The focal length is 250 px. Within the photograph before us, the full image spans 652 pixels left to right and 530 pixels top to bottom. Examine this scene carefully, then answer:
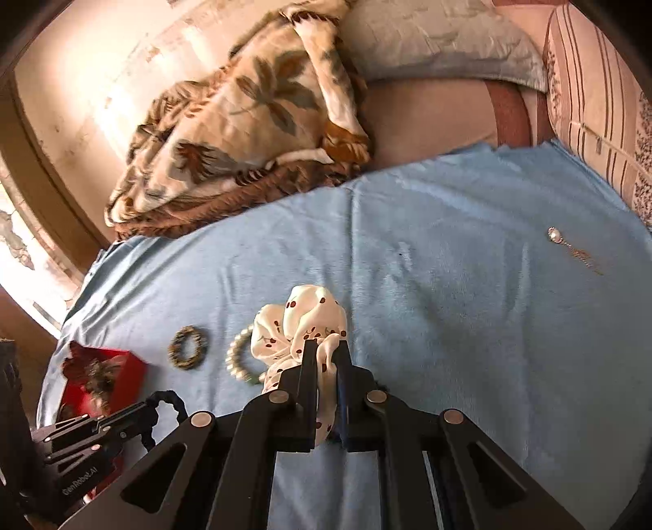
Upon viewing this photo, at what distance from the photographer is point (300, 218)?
362 millimetres

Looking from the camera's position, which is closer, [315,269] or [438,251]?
[438,251]

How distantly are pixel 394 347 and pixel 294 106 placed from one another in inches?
14.57

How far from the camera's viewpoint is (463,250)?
225mm

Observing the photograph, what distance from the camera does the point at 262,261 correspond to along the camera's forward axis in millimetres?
326

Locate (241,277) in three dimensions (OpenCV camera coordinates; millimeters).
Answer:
(-106, -6, 320)

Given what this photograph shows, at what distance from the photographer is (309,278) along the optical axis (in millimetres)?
276

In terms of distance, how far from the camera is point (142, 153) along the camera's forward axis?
1.420 ft

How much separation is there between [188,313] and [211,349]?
3.43 inches

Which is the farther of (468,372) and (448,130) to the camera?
(448,130)

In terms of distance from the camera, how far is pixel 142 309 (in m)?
0.366

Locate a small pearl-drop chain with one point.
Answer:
[571,249]

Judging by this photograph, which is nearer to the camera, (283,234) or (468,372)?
(468,372)

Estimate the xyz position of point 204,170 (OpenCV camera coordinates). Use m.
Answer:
(-0.206, -0.196, 0.376)

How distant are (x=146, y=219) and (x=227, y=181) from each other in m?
0.352

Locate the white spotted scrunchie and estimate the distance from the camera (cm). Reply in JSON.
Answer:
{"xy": [302, 322], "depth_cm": 13.7}

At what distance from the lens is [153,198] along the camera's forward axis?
43.2 cm

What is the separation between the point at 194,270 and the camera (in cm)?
37.8

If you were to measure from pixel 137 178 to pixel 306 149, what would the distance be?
1.515ft
